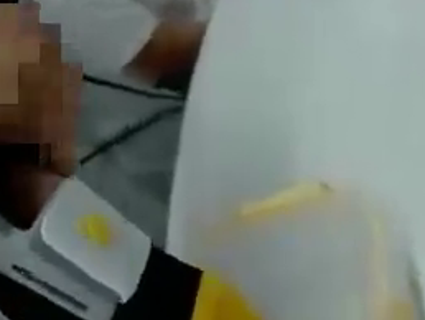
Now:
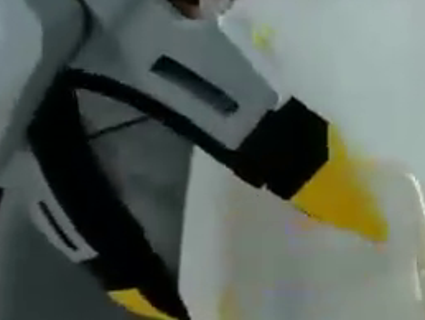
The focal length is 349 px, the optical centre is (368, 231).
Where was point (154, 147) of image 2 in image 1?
[132, 163]
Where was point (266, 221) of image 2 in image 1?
[239, 242]
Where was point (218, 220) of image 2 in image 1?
[195, 239]
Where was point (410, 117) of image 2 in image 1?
[392, 118]
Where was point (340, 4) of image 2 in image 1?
out of view
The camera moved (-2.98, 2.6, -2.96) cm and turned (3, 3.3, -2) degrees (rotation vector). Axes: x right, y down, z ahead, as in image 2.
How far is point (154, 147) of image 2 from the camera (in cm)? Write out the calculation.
In image 1: (132, 163)
Lens distortion: too large to triangulate
Estimated depth ~ 31.8 cm
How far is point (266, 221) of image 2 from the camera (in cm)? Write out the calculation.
In image 1: (239, 242)
Lens distortion: too large to triangulate
Estimated depth ~ 27.9 cm
